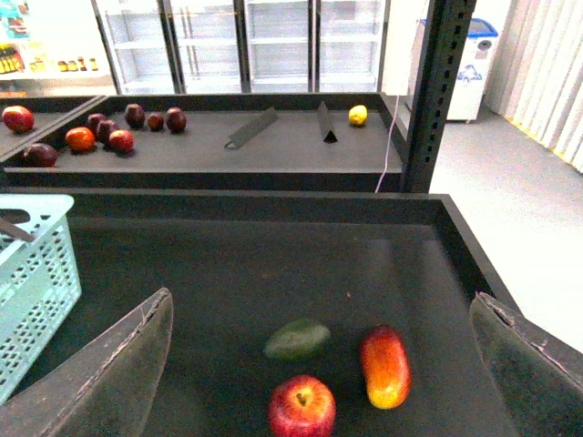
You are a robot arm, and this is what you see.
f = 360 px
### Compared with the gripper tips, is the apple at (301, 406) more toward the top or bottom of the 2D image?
bottom

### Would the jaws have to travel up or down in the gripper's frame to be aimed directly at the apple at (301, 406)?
down

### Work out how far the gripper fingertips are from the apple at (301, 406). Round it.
36 cm

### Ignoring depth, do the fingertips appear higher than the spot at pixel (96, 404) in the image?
yes

